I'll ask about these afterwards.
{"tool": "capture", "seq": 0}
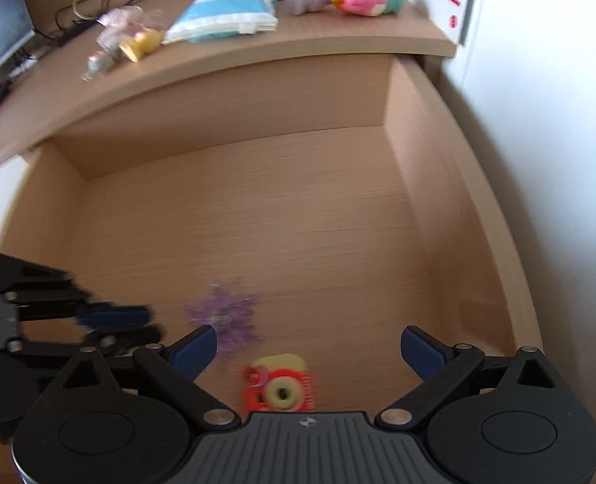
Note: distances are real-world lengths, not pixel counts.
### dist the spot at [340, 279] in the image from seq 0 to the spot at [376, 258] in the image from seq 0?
3.8 centimetres

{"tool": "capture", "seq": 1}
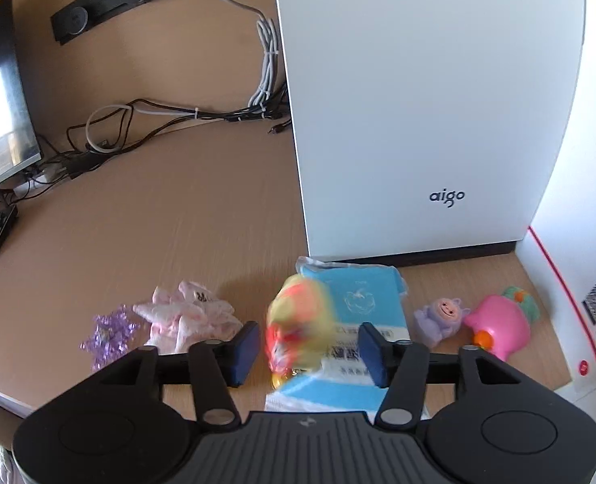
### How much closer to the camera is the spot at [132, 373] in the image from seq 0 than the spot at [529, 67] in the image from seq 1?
4.9 centimetres

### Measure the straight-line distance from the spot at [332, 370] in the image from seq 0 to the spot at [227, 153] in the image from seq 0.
26.8 centimetres

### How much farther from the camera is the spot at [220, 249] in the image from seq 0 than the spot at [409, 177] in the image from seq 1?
7.9 centimetres

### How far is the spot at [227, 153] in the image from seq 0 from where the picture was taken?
34.6 centimetres

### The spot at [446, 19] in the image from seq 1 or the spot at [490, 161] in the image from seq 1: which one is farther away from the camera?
the spot at [490, 161] in the image from seq 1

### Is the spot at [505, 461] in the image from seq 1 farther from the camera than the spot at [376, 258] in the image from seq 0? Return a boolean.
false

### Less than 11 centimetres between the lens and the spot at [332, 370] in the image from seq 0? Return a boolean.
false

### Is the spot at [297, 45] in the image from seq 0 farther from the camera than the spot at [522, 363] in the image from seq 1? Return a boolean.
true

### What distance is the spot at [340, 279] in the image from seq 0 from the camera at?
25.9 centimetres

